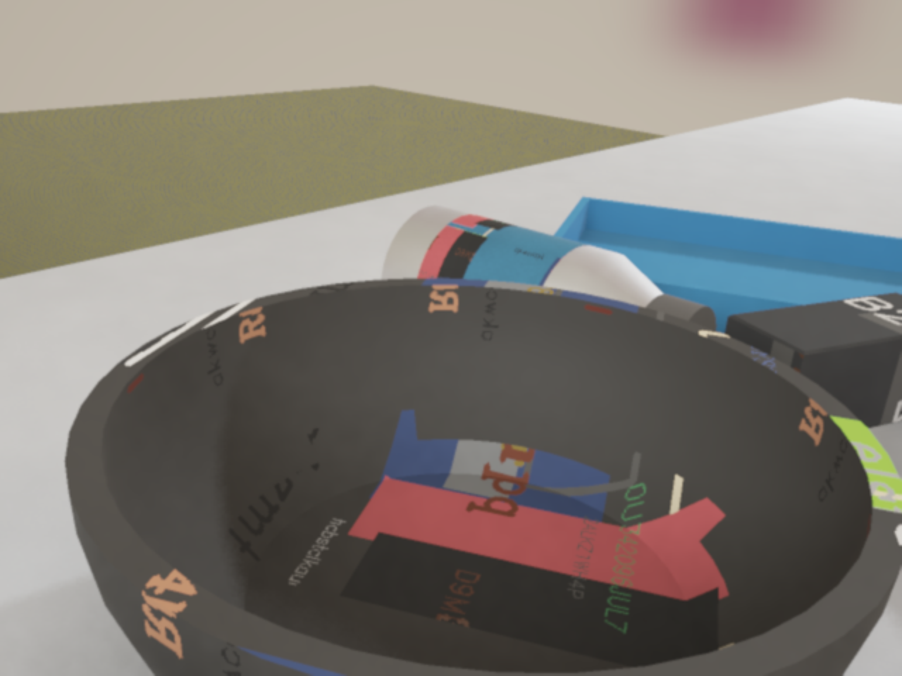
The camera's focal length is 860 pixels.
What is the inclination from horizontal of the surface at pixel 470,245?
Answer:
Roughly 36 degrees.
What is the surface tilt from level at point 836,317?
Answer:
Roughly 0 degrees.
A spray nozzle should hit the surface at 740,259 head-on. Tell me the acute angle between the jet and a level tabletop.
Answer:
Roughly 90 degrees.
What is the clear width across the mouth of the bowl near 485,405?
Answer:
Roughly 12.5 cm.
